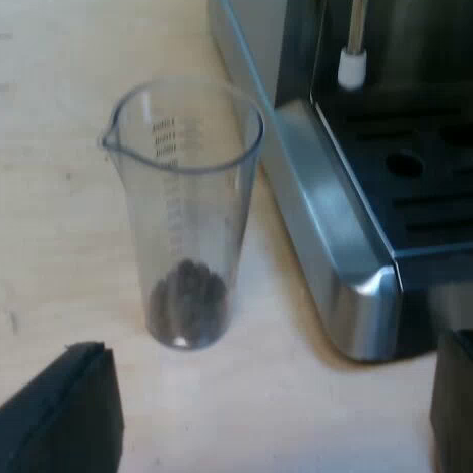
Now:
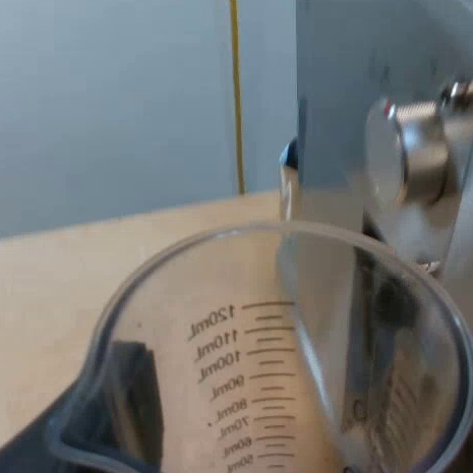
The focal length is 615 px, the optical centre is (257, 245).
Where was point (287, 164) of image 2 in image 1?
out of view
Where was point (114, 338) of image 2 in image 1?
moved
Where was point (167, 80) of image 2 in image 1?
out of view
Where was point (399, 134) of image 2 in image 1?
out of view
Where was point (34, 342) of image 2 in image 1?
out of view
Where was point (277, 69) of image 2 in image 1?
out of view
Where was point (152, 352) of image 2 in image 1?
moved
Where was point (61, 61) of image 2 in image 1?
out of view
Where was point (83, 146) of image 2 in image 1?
out of view
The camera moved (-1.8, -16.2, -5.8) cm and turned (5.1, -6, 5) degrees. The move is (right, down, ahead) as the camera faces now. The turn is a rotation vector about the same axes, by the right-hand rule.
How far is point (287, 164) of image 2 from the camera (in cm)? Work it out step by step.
In image 1: out of view, so can't triangulate
Depth by eye ≈ 53.0 cm
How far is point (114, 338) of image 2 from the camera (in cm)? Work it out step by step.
In image 1: it moved, so can't triangulate
Depth by eye ≈ 10.0 cm
